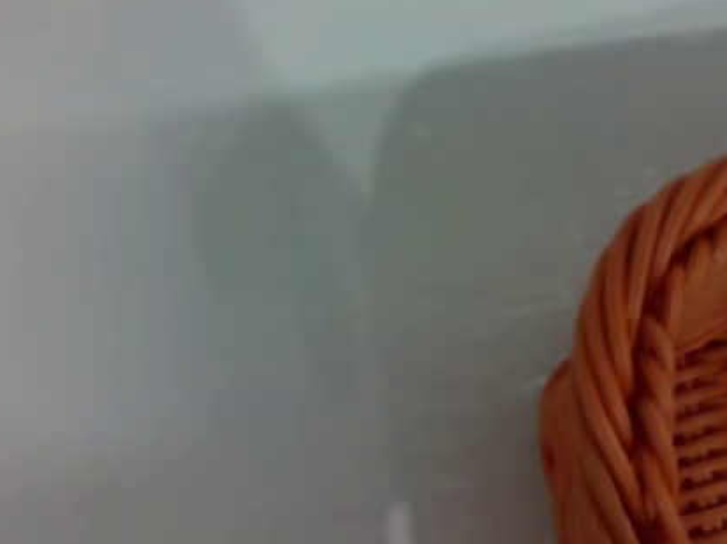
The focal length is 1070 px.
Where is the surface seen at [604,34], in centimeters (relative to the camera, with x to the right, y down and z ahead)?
(6.3, -6.2, 27.8)

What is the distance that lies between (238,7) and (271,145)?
0.116ft

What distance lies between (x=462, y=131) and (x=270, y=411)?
85 mm

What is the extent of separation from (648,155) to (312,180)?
0.291 feet

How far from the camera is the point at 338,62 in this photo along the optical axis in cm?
26.8

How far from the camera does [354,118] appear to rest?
10.56 inches

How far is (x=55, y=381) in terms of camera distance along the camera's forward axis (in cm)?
26.1

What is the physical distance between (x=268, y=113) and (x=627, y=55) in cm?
9.5

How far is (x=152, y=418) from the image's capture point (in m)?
0.257

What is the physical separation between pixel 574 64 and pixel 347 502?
0.126 metres

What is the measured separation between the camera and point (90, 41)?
267 mm

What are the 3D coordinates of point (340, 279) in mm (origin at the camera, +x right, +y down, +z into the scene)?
(-6, 2, 268)

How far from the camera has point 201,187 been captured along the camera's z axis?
0.266m

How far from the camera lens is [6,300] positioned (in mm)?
261

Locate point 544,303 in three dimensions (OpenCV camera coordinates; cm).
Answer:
(4.6, 0.8, 27.3)

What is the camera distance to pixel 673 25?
0.281m

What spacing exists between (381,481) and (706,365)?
8.3 cm

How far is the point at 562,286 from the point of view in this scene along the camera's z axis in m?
0.275
